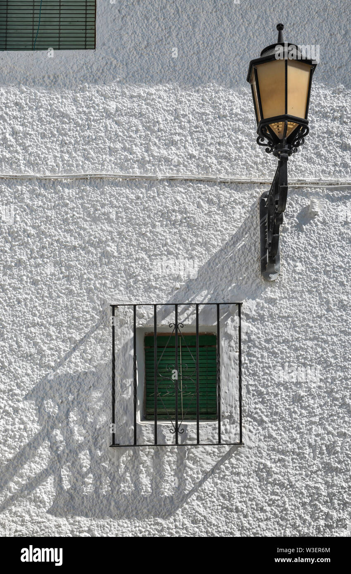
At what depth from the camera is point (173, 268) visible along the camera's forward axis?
3.32 metres

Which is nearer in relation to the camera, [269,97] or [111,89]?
[269,97]

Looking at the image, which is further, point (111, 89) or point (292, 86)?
point (111, 89)

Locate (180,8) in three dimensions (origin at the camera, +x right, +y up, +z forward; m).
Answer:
(0.04, 2.02, 3.50)

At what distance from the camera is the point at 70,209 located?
3.35m

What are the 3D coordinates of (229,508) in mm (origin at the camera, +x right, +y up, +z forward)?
(353, -1444, 3152)

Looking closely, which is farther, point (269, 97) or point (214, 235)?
point (214, 235)

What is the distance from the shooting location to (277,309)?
10.8ft

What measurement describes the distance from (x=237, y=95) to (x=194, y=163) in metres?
0.58

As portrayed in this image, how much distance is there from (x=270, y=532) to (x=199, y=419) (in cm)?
85

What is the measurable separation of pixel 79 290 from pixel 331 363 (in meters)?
1.79

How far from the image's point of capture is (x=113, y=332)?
3.21 m

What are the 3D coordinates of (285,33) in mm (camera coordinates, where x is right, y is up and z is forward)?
(787, 1824, 3469)

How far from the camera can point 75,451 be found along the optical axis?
3170 millimetres

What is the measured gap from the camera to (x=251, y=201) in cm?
338

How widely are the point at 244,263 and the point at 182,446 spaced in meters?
1.30

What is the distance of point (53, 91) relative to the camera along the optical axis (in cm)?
342

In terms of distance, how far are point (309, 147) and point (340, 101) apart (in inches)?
16.0

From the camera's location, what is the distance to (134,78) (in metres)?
3.44

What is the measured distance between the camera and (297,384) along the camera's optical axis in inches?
128

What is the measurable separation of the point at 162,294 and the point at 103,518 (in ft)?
4.94
